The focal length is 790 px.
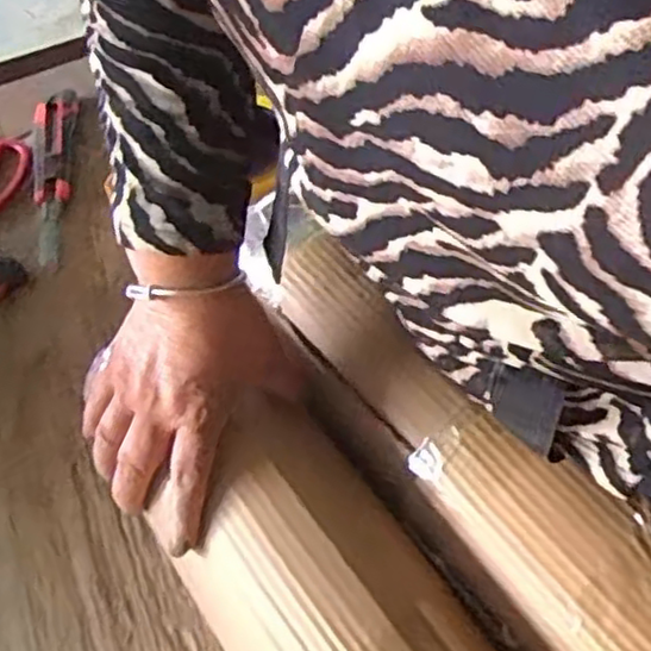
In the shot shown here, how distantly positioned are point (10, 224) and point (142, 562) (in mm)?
336

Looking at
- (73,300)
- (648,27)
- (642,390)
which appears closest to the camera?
(648,27)

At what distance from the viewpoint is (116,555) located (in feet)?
1.827

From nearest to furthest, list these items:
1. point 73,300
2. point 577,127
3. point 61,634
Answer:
point 577,127 → point 61,634 → point 73,300

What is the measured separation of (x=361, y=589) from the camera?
427mm

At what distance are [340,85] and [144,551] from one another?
0.426 metres

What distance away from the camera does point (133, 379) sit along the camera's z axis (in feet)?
1.503

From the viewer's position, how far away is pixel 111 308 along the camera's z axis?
671mm

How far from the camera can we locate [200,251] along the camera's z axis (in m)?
0.413

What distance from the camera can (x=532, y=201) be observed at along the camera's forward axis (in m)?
0.185

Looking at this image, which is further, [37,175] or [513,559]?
[37,175]

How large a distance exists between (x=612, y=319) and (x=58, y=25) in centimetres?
118.2

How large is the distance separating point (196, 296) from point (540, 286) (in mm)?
260

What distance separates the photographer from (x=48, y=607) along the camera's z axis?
54.0cm

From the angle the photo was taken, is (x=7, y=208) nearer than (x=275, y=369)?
No

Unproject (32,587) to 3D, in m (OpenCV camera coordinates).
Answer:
(-0.202, 0.178, 0.548)

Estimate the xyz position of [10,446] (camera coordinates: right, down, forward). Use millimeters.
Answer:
(-241, 91, 598)

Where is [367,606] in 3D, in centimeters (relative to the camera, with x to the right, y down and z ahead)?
(2.0, 14.2, 42.2)

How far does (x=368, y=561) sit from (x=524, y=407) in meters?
0.141

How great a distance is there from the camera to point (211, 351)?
444 millimetres

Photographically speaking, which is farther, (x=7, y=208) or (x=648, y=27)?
(x=7, y=208)

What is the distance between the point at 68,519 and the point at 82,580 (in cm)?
4.5

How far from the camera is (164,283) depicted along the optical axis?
16.79 inches
